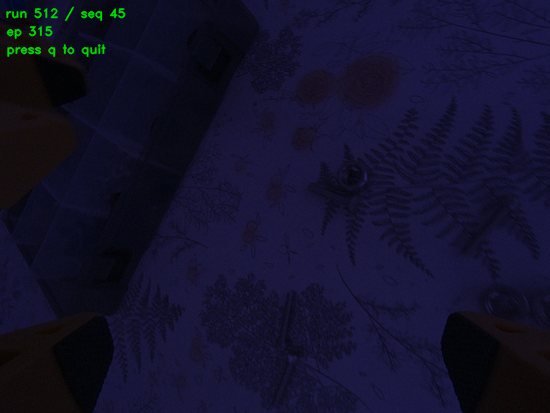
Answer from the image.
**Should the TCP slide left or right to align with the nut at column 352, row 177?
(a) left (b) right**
b

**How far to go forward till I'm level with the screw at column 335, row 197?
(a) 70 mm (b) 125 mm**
b

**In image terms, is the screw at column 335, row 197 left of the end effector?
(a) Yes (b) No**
b

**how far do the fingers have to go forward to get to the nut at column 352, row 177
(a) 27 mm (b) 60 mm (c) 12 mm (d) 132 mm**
d

